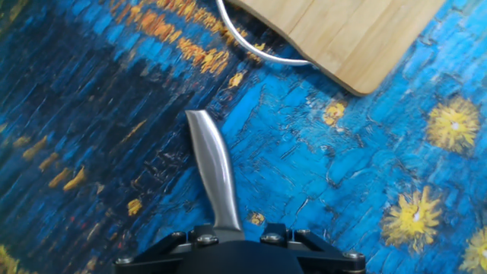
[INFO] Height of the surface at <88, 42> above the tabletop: 0.0 centimeters
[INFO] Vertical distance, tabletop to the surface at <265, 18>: 1.6 centimeters
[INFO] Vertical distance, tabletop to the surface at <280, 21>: 1.6 centimeters
